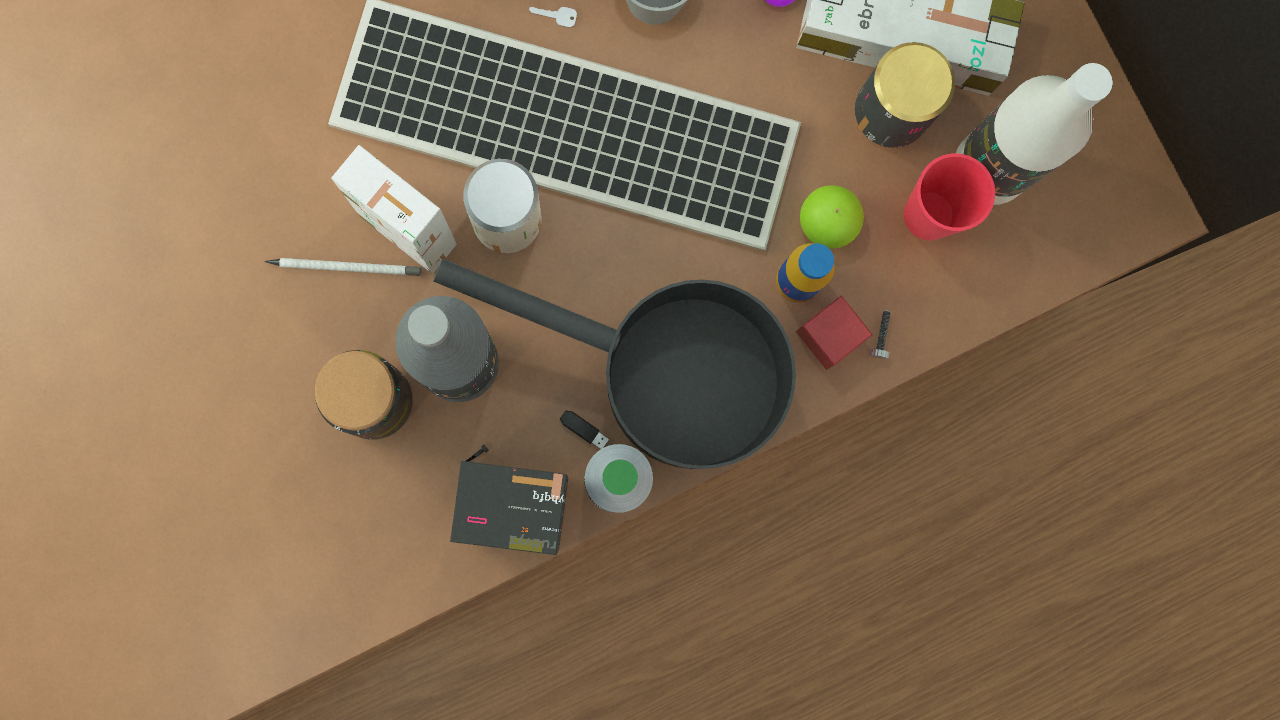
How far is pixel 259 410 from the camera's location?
146.6 cm

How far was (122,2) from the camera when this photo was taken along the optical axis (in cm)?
149.9

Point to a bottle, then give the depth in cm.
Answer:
[1037, 129], 129.9 cm

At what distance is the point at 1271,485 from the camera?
2129 mm

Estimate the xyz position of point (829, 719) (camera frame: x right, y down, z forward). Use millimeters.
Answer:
(253, 480, 2076)

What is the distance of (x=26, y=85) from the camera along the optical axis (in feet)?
4.880

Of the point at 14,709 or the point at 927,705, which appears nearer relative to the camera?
the point at 14,709

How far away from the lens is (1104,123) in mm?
1524

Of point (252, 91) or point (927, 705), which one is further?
point (927, 705)

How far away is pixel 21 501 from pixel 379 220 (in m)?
0.443

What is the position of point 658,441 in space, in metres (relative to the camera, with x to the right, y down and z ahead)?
(0.018, 0.077, 1.473)

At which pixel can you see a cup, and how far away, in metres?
(949, 197), 1.497 metres

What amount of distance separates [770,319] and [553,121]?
0.288m

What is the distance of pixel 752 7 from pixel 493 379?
0.443 metres

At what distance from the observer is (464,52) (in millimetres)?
1492

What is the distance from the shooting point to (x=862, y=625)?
6.856ft

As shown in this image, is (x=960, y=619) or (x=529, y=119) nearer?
(x=529, y=119)

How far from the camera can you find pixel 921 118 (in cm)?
140.6

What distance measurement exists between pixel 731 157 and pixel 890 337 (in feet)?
0.756
